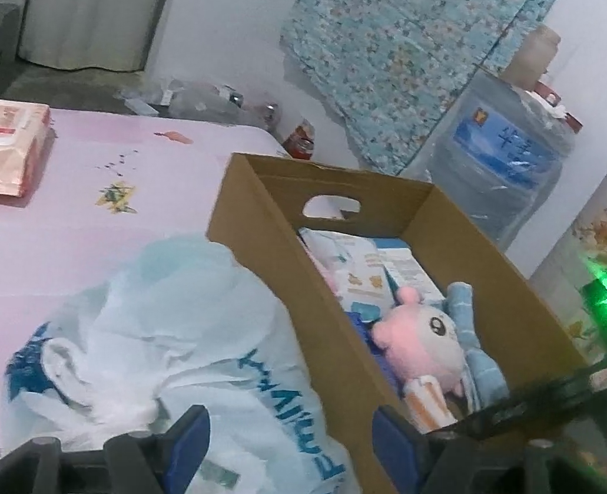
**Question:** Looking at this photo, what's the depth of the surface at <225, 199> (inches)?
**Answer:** I'd say 16.4 in.

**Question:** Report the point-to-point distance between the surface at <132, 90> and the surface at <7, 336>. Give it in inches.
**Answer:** Estimated: 79.6 in.

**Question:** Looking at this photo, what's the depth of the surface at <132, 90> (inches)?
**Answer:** Depth: 78.9 in.

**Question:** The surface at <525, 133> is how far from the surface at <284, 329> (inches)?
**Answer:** Approximately 29.4 in.

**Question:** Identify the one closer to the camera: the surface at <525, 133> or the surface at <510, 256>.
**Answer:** The surface at <525, 133>.

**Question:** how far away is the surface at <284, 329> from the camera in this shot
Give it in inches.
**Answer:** The camera is 10.9 in from the surface at <284, 329>.

